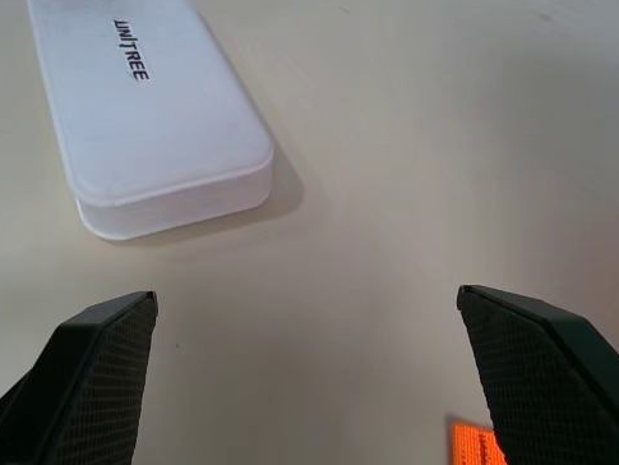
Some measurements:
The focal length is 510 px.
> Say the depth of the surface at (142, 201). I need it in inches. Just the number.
6.2
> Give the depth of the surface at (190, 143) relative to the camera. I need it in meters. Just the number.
0.170
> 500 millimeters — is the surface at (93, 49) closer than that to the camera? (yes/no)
Yes.
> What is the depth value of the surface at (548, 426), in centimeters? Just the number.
7.2
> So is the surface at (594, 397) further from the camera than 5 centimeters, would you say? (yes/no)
Yes.
